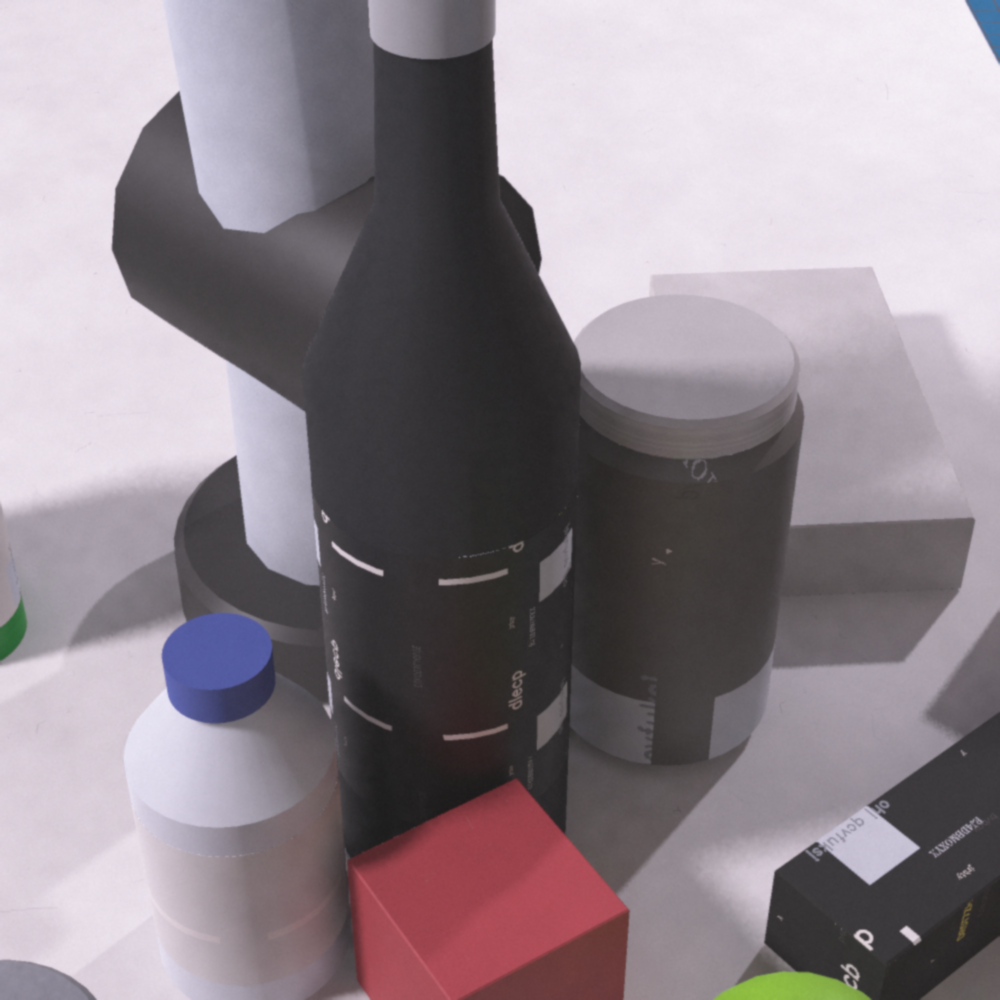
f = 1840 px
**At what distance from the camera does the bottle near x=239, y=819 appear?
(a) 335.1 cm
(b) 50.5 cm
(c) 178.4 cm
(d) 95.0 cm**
b

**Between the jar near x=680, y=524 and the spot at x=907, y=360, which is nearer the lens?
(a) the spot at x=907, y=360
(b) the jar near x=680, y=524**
b

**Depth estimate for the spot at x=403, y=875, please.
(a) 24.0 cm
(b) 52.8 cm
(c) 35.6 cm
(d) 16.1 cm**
b

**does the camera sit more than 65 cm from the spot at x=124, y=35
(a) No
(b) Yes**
b

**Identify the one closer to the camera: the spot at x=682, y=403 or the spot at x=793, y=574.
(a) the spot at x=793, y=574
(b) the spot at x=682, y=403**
b

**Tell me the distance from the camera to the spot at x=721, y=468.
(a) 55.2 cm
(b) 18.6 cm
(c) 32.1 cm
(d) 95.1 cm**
a

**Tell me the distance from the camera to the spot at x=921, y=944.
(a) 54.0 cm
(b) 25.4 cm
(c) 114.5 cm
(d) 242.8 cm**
a

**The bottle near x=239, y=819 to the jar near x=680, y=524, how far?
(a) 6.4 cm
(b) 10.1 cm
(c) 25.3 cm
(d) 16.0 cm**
d

